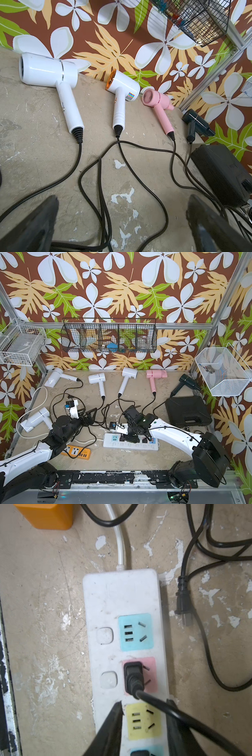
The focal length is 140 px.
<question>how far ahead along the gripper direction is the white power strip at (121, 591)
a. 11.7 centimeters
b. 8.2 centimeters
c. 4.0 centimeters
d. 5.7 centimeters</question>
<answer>b.</answer>
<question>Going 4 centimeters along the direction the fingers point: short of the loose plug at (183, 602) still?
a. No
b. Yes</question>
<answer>b.</answer>
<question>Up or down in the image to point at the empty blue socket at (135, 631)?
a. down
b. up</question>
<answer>b.</answer>
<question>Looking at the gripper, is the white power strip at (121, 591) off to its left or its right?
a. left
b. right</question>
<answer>a.</answer>
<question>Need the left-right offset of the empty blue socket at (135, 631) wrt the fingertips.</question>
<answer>Left 0.9 centimeters.</answer>
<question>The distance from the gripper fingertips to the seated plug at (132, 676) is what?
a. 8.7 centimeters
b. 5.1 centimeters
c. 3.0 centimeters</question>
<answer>c.</answer>
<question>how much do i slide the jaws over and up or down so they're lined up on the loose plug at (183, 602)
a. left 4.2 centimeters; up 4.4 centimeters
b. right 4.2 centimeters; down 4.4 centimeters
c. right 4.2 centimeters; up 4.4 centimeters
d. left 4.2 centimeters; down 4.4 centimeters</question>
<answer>c.</answer>
